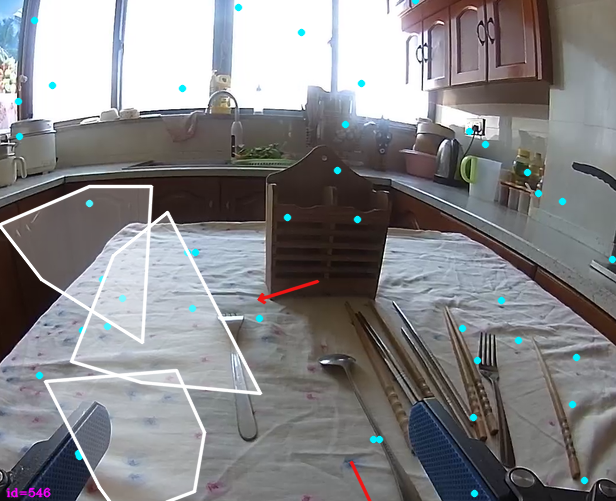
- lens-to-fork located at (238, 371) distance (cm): 29
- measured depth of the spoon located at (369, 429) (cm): 24
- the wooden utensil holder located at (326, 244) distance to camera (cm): 43
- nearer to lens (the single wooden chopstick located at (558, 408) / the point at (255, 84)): single wooden chopstick located at (558, 408)
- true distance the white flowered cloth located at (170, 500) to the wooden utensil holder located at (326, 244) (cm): 32
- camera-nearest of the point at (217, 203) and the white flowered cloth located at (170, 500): white flowered cloth located at (170, 500)
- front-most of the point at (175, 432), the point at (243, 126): point at (175, 432)
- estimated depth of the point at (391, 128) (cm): 189
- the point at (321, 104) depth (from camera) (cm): 174
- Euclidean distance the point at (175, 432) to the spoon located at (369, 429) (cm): 14
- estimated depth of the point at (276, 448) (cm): 22
